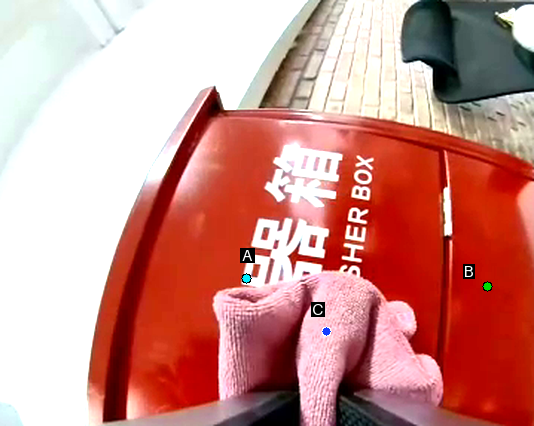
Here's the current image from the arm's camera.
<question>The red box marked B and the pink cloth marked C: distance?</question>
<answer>10.6 cm</answer>
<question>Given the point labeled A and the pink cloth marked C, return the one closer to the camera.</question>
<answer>the pink cloth marked C</answer>
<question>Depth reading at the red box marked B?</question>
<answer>8.8 cm</answer>
